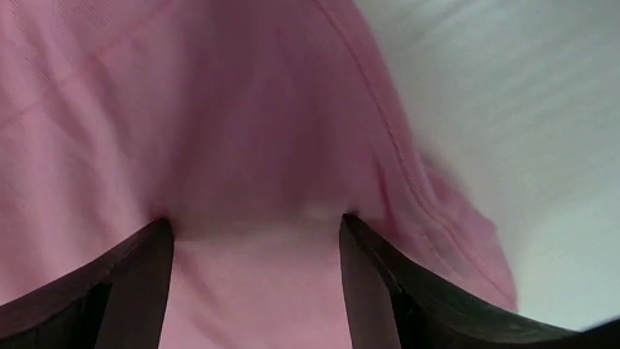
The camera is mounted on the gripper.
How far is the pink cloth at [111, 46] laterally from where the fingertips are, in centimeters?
3.4 centimeters to the left.
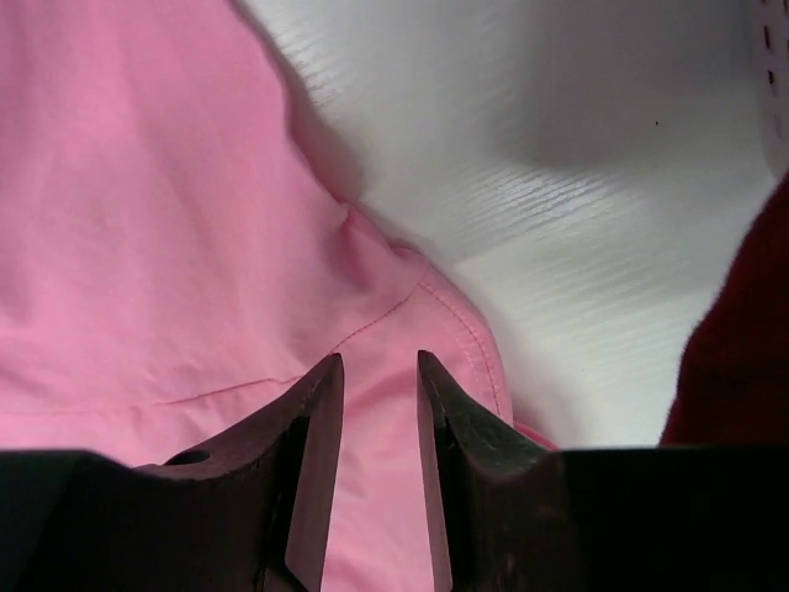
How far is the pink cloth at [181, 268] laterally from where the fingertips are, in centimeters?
6.7 centimeters to the left.
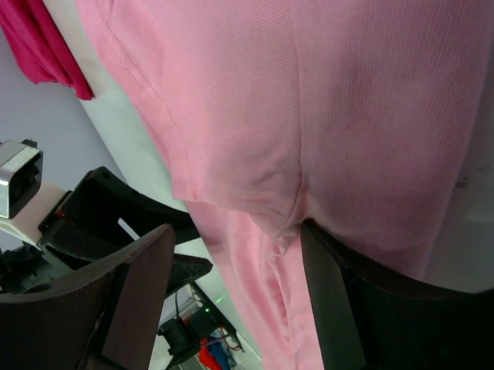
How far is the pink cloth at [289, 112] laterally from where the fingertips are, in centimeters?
2.0 centimeters to the right.
